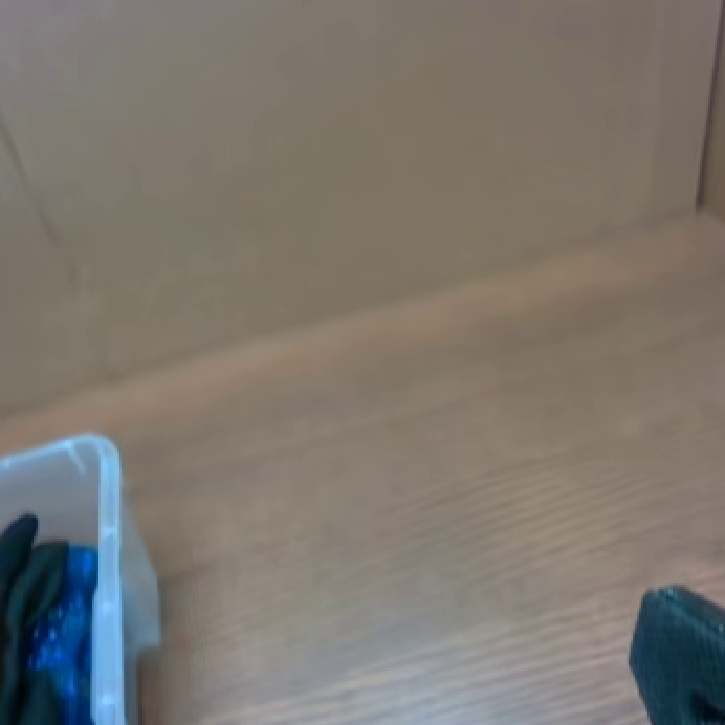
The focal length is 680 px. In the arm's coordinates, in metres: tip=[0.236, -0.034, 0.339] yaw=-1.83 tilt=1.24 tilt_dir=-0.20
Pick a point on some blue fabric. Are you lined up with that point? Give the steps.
Blue fabric: pixel (61, 631)
Where the gripper would land, going straight down: below the image
Offset right in the image ≈ -0.196 m
Offset up in the image ≈ 0.133 m
Image right, in the arm's axes = (cos(yaw), sin(yaw)) = (cos(-1.83), sin(-1.83)) = (-0.256, -0.967)
Image up, in the arm's axes = (-sin(yaw), cos(yaw)) = (0.967, -0.256)
Move = offset right × image right + offset up × image up = -0.196 × (-0.256, -0.967) + 0.133 × (0.967, -0.256) = (0.179, 0.155) m
New position = tip + move = (0.236, -0.034) + (0.179, 0.155) = (0.415, 0.121) m
Length of the move = √(0.179² + 0.155²) = 0.237 m
Lined up (within 0.02 m)? 0.237 ≥ 0.02, so no
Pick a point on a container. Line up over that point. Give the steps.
Container: pixel (57, 480)
Where the gripper would land, going straight down: below the image
Offset right in the image ≈ -0.224 m
Offset up in the image ≈ 0.235 m
Image right, in the arm's axes = (cos(yaw), sin(yaw)) = (cos(-1.83), sin(-1.83)) = (-0.256, -0.967)
Image up, in the arm's axes = (-sin(yaw), cos(yaw)) = (0.967, -0.256)
Move = offset right × image right + offset up × image up = -0.224 × (-0.256, -0.967) + 0.235 × (0.967, -0.256) = (0.285, 0.156) m
New position = tip + move = (0.236, -0.034) + (0.285, 0.156) = (0.521, 0.122) m
Length of the move = √(0.285² + 0.156²) = 0.325 m
Lined up before the move (within 0.02 m)? 0.325 ≥ 0.02, so no
